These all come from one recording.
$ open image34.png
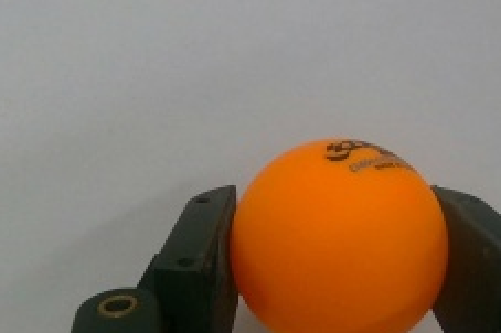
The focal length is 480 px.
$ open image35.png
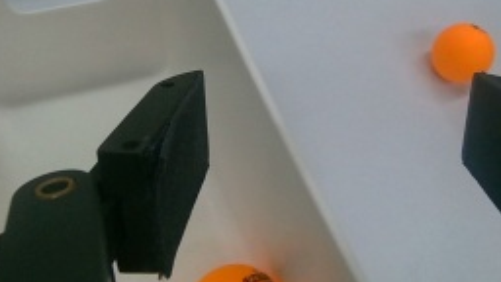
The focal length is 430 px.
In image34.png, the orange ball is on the right.
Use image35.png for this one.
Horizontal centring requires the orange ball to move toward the left.
